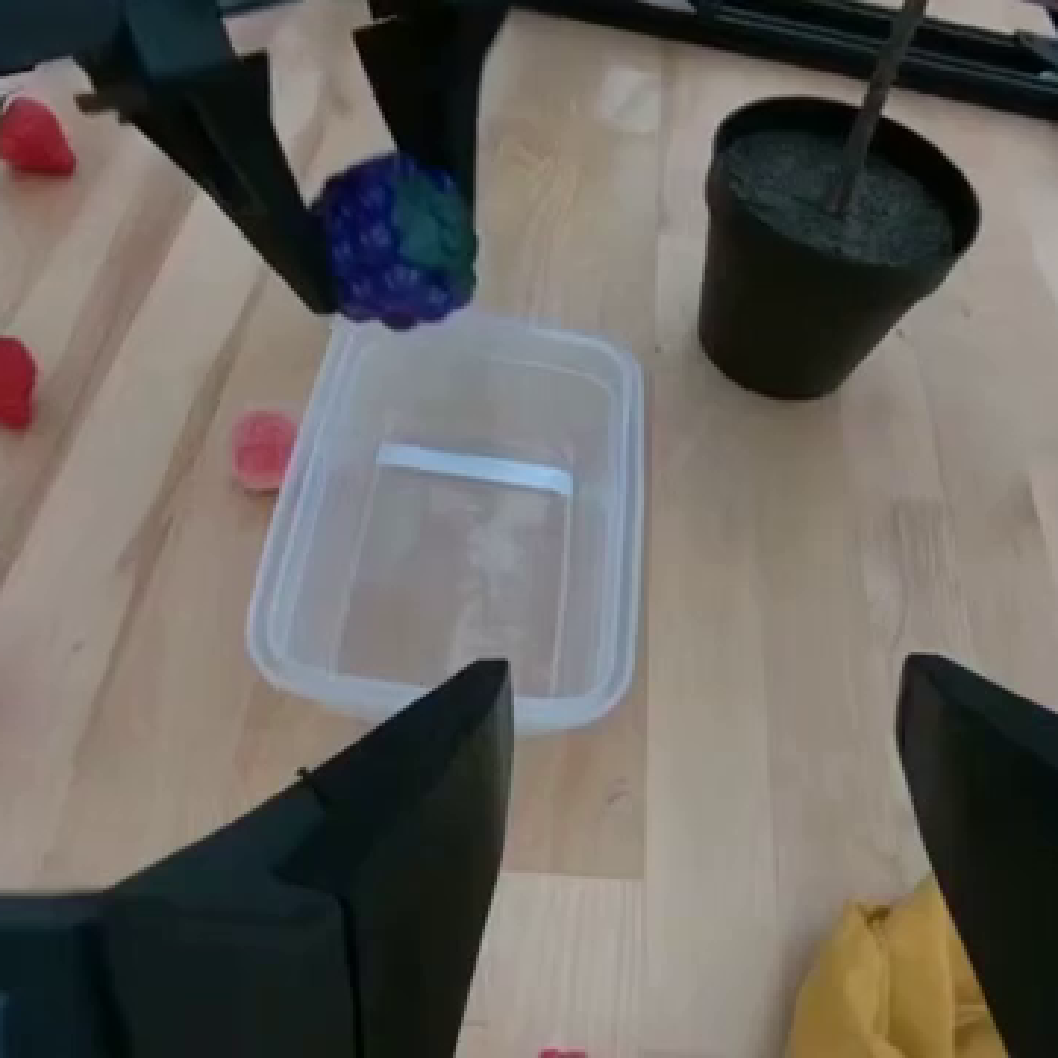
### From the camera's perspective, is 'to the left of the red strawberry at (10, 121)' a wrong description of where the dark purple bumpy toy fruit at (395, 210) is?
yes

### Which way should a virtual pan shift the view, left or right, so that the red strawberry at (10, 121) drifts toward the edge?
right

